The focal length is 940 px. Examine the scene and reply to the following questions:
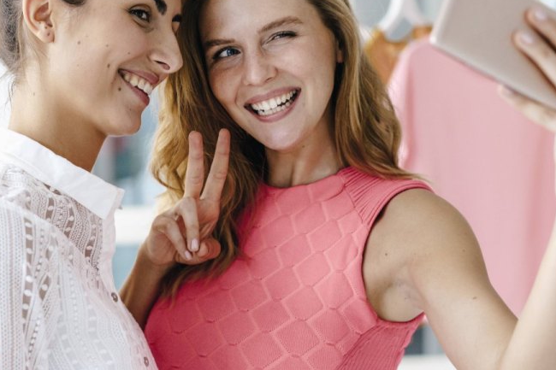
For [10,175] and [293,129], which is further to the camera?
[293,129]

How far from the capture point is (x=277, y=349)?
138 centimetres

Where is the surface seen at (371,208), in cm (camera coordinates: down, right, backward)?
(4, 14, -139)

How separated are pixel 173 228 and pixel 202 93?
26cm

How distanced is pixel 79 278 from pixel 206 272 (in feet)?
1.13

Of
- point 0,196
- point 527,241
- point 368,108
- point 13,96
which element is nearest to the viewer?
point 0,196

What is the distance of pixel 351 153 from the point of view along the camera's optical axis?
152 centimetres

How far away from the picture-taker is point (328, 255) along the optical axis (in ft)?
4.57

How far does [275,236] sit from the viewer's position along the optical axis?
147 centimetres

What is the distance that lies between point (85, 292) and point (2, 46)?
16.2 inches

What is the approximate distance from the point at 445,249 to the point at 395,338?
0.68 ft

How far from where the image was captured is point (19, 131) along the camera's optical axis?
1.28 m

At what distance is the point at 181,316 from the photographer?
57.7 inches

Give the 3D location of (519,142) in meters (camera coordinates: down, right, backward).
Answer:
(-0.11, 0.60, -2.31)

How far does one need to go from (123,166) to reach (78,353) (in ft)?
7.00

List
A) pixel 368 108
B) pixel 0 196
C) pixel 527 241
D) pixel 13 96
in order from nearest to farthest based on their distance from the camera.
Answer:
1. pixel 0 196
2. pixel 13 96
3. pixel 368 108
4. pixel 527 241

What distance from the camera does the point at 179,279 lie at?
1.50 metres

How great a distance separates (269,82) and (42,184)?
1.39 feet

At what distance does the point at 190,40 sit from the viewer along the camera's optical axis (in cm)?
154

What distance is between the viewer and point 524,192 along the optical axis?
2.32m

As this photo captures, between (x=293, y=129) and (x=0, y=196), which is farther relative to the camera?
(x=293, y=129)

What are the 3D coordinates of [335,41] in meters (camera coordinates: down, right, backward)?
(-0.24, 0.10, -1.55)
